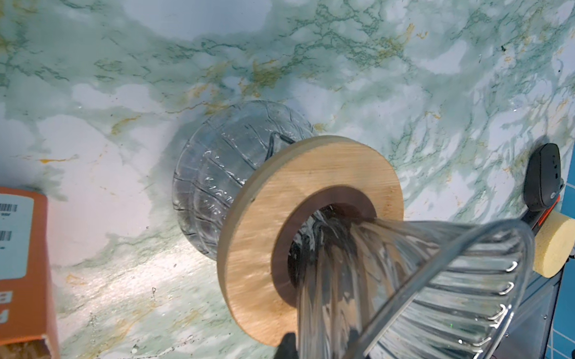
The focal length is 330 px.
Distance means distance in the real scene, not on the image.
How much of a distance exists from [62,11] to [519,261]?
0.237 meters

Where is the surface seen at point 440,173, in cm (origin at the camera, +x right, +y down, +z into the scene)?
(17.3, -0.7, 35.2)

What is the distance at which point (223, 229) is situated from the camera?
5.45 inches

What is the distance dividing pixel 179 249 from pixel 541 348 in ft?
2.763

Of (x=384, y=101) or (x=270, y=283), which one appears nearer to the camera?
(x=270, y=283)

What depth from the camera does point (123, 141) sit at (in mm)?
205

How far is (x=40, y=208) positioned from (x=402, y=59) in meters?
0.271

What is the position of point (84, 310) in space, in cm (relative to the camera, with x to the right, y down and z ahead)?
(-12.7, 7.7, 22.8)

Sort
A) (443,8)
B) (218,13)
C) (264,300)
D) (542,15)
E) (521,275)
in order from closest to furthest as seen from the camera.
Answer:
1. (521,275)
2. (264,300)
3. (218,13)
4. (443,8)
5. (542,15)

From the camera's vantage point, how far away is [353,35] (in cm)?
25.0

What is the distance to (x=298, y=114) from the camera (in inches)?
9.81

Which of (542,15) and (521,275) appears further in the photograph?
(542,15)

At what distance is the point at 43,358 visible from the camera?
12.3 cm

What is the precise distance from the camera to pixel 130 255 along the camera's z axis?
0.752ft

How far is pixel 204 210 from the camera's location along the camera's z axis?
7.59 inches

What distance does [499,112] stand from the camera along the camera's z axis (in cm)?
37.1

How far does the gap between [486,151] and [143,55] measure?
37.8 cm

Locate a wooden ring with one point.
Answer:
(262, 235)
